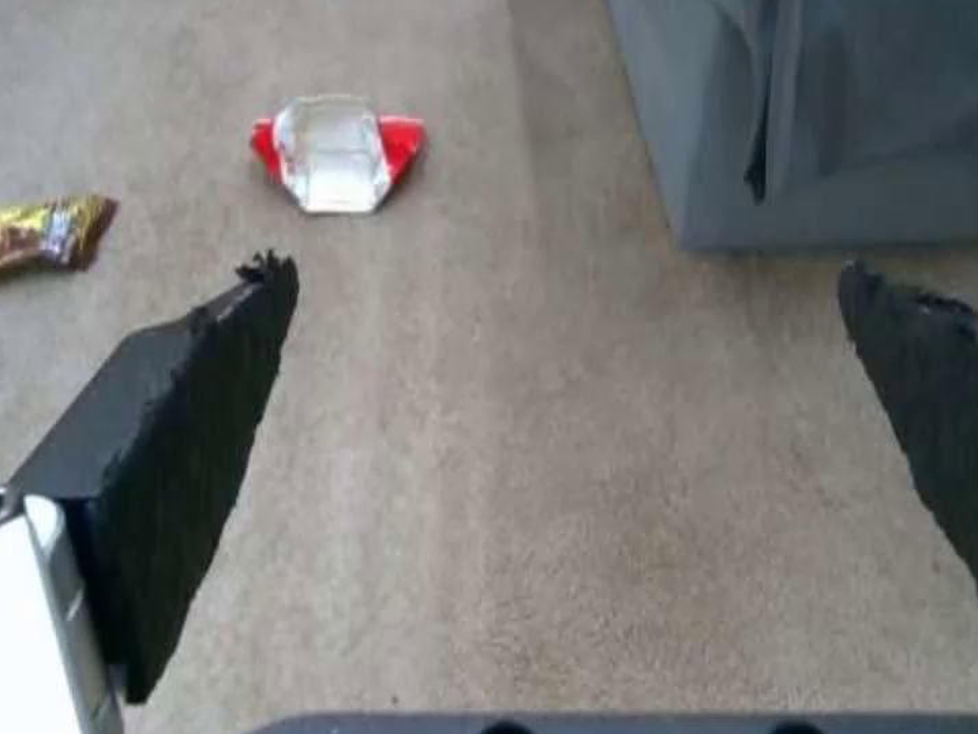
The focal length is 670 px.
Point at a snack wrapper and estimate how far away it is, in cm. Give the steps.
Location: (338, 154)
Edge pixels: (258, 154), (416, 154)
Size in pixels = 416 − 258 = 158 px
Actual size ≈ 14.2 cm
Distance from the camera = focal length × actual size / size in pixels = 670 × 14.2 / 158 = 60.2 cm
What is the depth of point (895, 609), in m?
0.404
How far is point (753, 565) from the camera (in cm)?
41.9
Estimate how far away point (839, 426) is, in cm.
47.5
